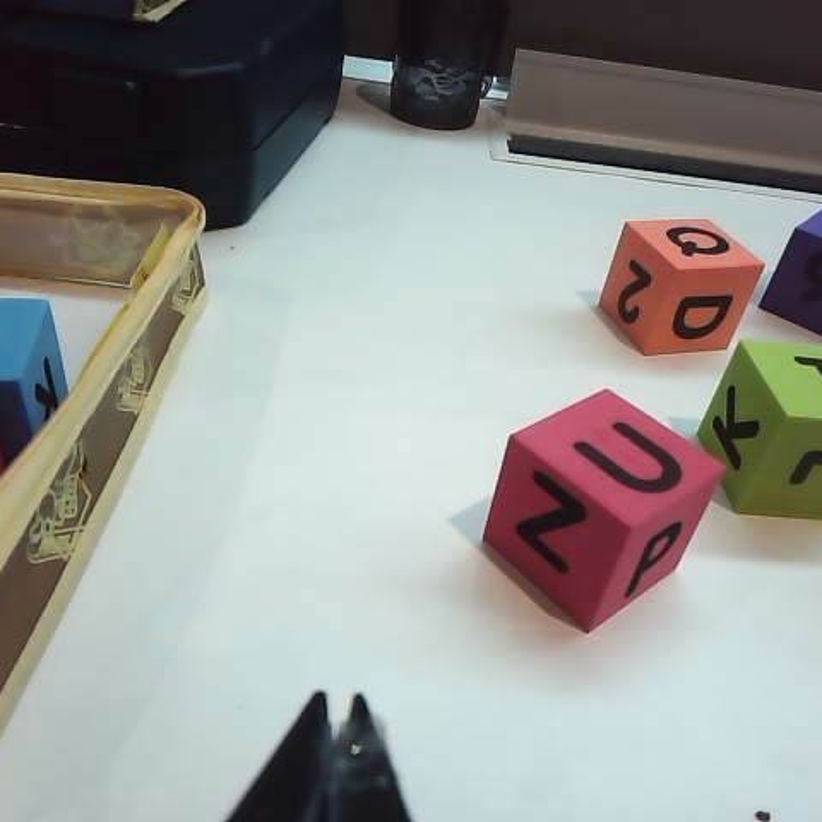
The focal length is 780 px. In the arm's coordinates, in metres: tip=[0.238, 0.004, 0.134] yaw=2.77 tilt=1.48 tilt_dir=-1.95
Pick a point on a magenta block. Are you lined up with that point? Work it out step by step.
Magenta block: at (607, 504)
Spot straight below the gripper: below the picture
Error right in the picture ≈ 0.072 m
Error up in the picture ≈ 0.119 m
Picture right, in the arm's axes = (cos(yaw), sin(yaw)) = (cos(2.77), sin(2.77)) = (-0.932, 0.363)
Picture up, in the arm's axes = (-sin(yaw), cos(yaw)) = (-0.363, -0.932)
Move = error right * picture right + error up * picture up = 0.072 * (-0.932, 0.363) + 0.119 * (-0.363, -0.932) = (-0.110, -0.085) m
Goal = tip + move = (0.238, 0.004) + (-0.110, -0.085) = (0.128, -0.081) m
Distance to move = sqrt((-0.110)^2 + (-0.085)^2) = 0.139 m
Lined up (within 0.02 m)? 0.139 >= 0.02, so no
